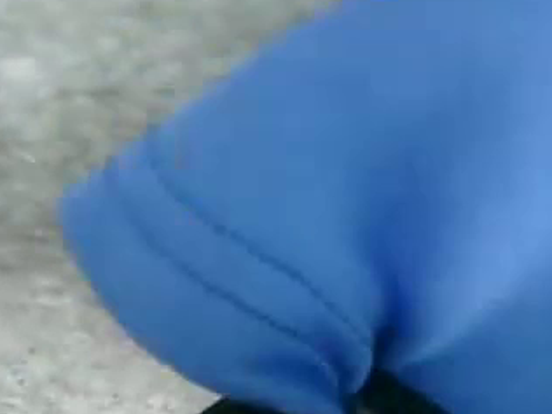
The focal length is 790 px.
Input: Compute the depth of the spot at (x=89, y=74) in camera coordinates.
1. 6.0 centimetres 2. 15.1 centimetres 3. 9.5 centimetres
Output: 3. 9.5 centimetres
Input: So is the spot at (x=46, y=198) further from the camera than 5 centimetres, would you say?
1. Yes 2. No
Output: 1. Yes
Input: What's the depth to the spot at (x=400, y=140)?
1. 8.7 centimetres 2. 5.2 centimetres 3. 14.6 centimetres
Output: 1. 8.7 centimetres
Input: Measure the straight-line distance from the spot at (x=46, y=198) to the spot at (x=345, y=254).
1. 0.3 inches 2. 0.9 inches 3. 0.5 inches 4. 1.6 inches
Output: 4. 1.6 inches
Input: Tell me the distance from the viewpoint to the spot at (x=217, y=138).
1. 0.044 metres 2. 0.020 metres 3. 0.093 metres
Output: 3. 0.093 metres
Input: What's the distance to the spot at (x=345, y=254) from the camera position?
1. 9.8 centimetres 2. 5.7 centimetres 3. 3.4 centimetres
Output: 1. 9.8 centimetres
